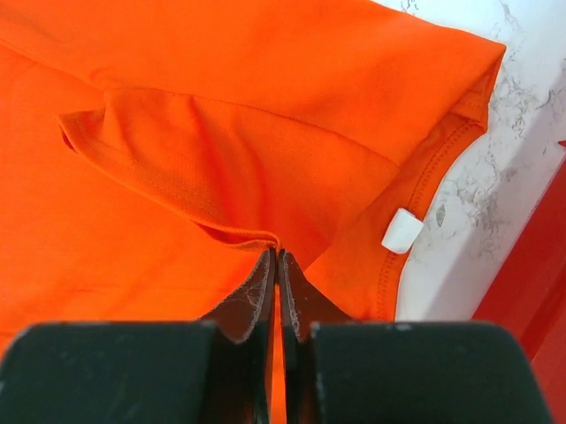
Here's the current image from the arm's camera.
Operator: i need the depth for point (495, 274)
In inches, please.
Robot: 8.9 inches, roughly.
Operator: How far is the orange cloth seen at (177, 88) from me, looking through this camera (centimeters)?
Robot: Roughly 21.0 centimeters.
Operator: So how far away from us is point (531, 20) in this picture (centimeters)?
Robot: About 20.8 centimeters from the camera.
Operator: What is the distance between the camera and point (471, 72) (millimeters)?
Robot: Roughly 187 millimeters from the viewpoint.
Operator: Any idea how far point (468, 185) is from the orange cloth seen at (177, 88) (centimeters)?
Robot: Straight line: 19.2 centimeters.
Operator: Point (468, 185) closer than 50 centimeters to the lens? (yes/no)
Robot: Yes
